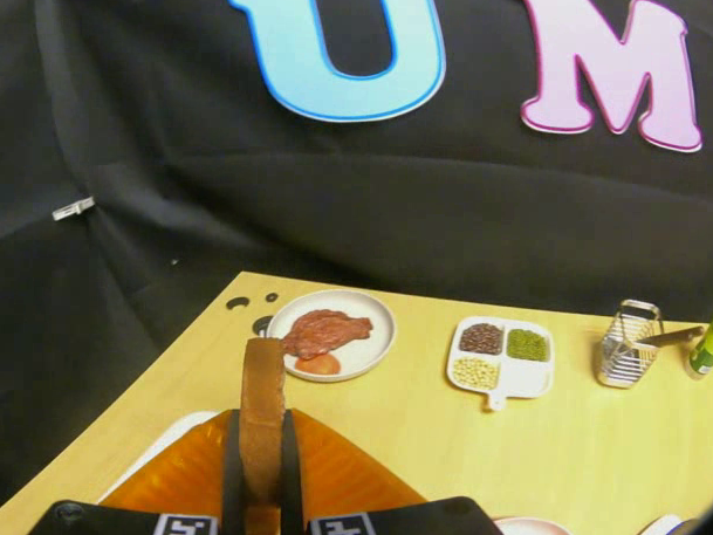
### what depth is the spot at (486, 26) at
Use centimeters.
Approximately 43.9 cm.

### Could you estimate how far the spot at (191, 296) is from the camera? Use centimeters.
Depth: 89.8 cm.

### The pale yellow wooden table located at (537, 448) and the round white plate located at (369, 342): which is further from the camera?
I'd go with the round white plate.

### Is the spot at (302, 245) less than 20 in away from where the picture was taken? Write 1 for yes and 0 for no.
0

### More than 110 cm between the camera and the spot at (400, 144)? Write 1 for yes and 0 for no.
0

